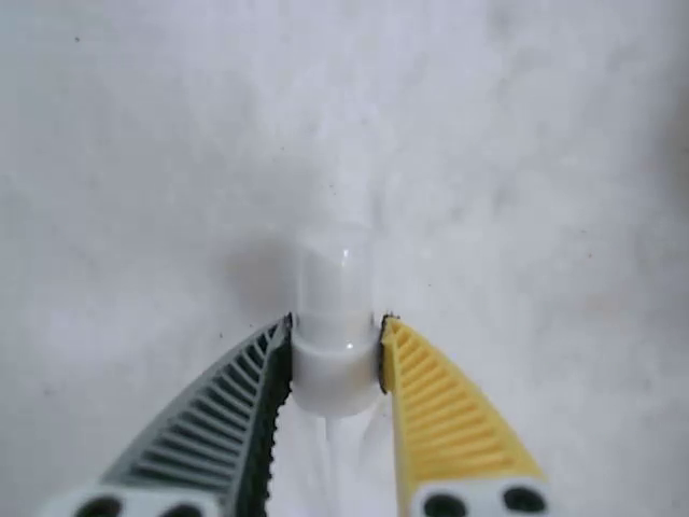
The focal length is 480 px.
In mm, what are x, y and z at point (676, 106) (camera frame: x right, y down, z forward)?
(96, -44, 141)

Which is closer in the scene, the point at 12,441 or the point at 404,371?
the point at 404,371

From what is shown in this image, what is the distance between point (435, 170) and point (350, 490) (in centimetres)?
10.2

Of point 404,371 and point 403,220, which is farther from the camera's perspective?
point 403,220

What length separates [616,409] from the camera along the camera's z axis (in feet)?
0.495

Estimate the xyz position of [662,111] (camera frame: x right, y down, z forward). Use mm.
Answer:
(92, -43, 141)

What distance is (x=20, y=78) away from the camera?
0.452ft

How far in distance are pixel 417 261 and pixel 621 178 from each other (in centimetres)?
6.5

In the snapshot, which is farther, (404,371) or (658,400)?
(658,400)

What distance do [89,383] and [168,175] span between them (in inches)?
2.66

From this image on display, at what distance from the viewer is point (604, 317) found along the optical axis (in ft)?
0.485

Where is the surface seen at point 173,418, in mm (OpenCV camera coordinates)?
(-32, 30, 91)

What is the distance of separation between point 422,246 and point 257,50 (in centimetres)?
7.4

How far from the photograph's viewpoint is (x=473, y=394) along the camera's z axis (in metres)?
0.100

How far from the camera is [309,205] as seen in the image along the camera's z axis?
143 millimetres

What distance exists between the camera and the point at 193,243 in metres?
0.144

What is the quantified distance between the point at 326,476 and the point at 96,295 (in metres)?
0.089

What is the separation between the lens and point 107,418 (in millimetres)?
149

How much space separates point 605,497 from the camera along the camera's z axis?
6.07 inches

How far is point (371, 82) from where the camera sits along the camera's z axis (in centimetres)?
13.9

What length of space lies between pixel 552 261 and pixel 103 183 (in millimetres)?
134
